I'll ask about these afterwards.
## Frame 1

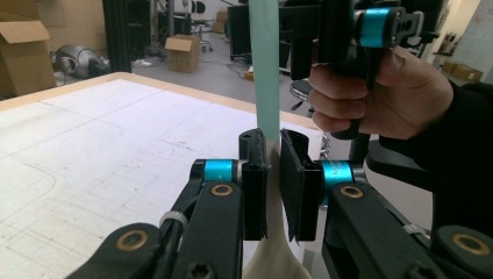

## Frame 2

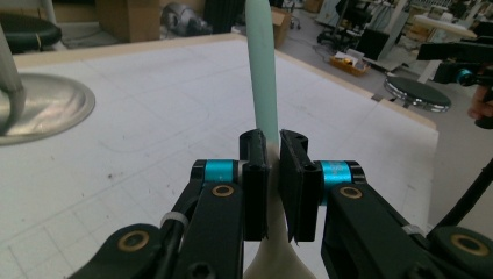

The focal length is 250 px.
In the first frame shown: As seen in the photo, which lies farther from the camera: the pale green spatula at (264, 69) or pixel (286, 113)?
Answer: Pixel (286, 113).
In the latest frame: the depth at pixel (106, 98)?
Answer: 12.9 in.
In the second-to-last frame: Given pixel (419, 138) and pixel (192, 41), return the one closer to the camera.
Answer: Pixel (419, 138).
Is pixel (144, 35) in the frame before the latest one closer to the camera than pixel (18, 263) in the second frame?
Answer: No.
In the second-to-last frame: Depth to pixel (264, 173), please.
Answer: 3.1 in.
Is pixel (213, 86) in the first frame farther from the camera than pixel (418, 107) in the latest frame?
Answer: Yes.
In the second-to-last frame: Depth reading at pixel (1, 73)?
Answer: 68.1 in.
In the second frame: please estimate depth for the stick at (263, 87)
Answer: 3.9 in.
